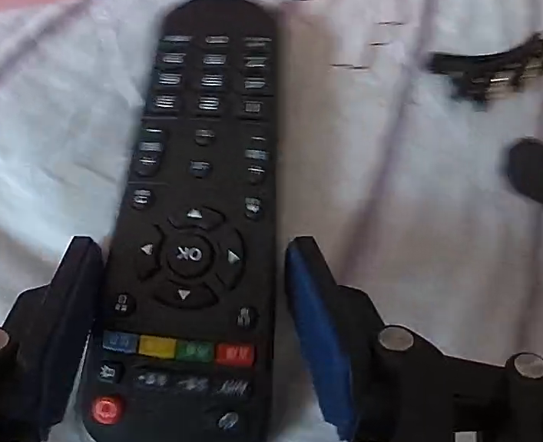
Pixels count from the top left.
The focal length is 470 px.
(1) How far do you reckon the spot at pixel (185,131) is from the spot at pixel (455,193)?
[A] 9.5 centimetres
[B] 2.5 centimetres
[C] 4.8 centimetres
Solution: A
(2) Which of the spot at pixel (455,193) and the spot at pixel (314,353) is at the greater distance from the camera?
[A] the spot at pixel (314,353)
[B] the spot at pixel (455,193)
Solution: B
(3) Estimate how far from the lens the spot at pixel (185,131) is.
[A] 13.1 centimetres
[B] 8.7 centimetres
Solution: A
(4) distance camera the spot at pixel (518,28)
[A] 11.0 centimetres
[B] 21.6 centimetres
Solution: B
(5) Distance from the spot at pixel (221,182) to the spot at pixel (518,28)?
[A] 19.5 centimetres
[B] 13.7 centimetres
Solution: A
(6) What's the distance between the spot at pixel (35,259) and the spot at pixel (314,353)?
[A] 5.3 centimetres
[B] 7.5 centimetres
Solution: B
